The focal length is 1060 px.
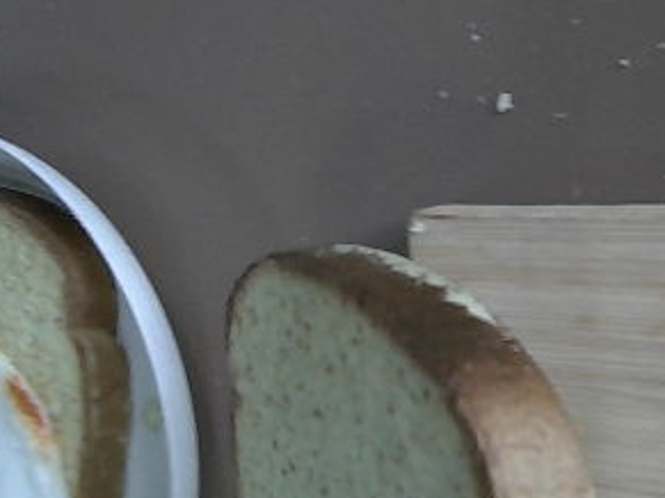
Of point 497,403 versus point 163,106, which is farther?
point 163,106

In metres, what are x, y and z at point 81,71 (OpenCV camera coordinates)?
(-0.079, -0.056, 0.339)

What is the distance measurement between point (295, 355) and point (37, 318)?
0.16 metres

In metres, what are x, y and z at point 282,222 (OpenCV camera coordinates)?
(-0.014, -0.008, 0.302)

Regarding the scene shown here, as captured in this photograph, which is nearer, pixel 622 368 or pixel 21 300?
pixel 622 368

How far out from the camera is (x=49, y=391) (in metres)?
0.34

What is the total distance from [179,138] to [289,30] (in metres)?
0.05

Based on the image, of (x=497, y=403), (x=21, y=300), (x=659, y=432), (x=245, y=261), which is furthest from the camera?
(x=21, y=300)

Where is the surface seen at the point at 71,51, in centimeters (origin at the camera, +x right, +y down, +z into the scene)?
(-8.2, -6.3, 34.0)

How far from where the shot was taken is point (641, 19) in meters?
0.24

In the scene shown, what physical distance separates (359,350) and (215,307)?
14.9 centimetres

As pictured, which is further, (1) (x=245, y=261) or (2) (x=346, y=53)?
(1) (x=245, y=261)

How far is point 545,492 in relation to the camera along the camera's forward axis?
14.7cm

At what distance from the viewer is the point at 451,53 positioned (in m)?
0.27

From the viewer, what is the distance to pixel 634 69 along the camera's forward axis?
0.24m

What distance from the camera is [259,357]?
213 mm

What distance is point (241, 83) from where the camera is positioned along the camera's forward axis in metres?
0.30

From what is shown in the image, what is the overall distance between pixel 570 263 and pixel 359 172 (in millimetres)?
69

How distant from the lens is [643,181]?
0.24m

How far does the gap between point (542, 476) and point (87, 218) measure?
0.20 m

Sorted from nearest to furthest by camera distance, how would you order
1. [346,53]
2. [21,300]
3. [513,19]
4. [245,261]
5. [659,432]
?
1. [659,432]
2. [513,19]
3. [346,53]
4. [245,261]
5. [21,300]

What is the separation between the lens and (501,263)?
0.25 m

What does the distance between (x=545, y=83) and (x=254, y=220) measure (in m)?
0.10
